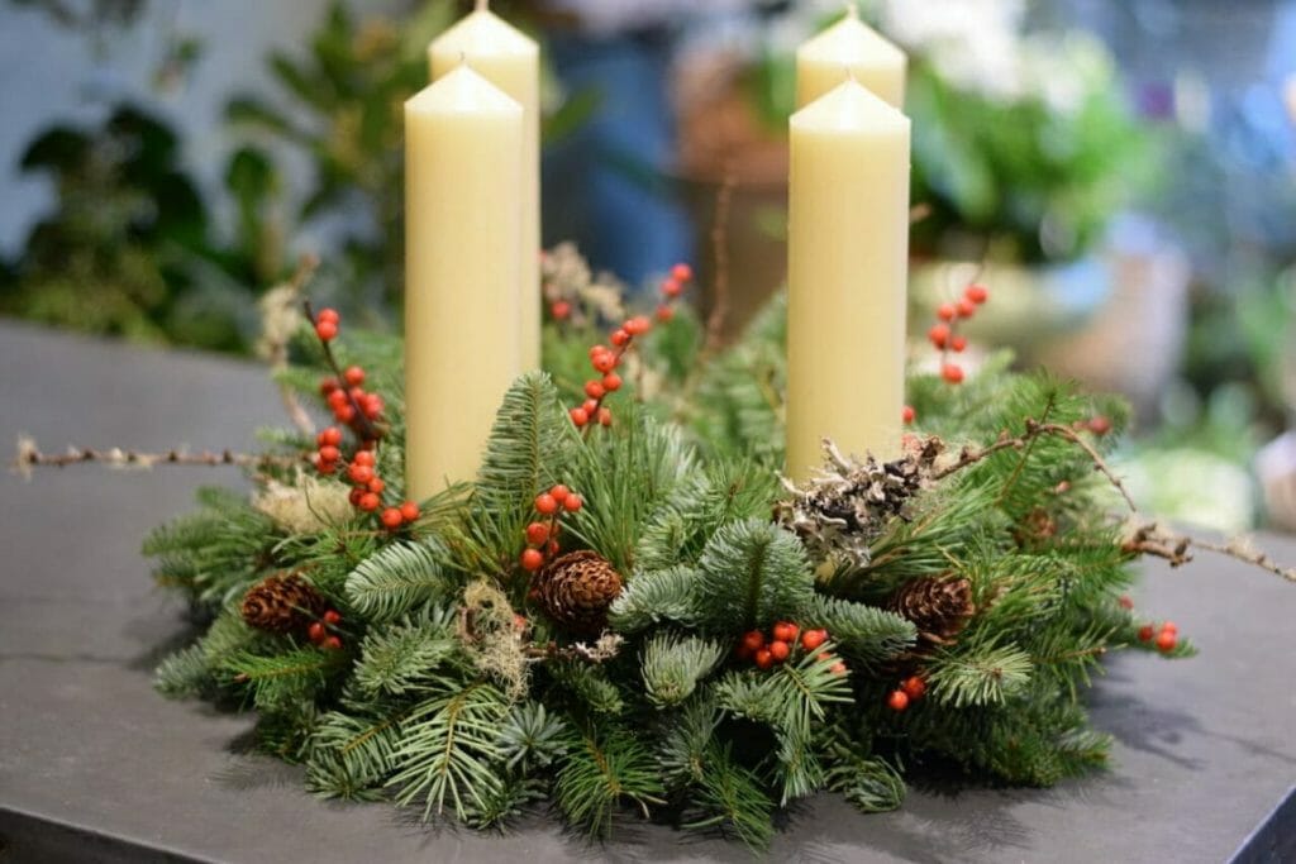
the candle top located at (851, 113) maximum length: 6 centimeters
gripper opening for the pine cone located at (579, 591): 4 centimeters
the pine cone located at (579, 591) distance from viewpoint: 131 centimeters
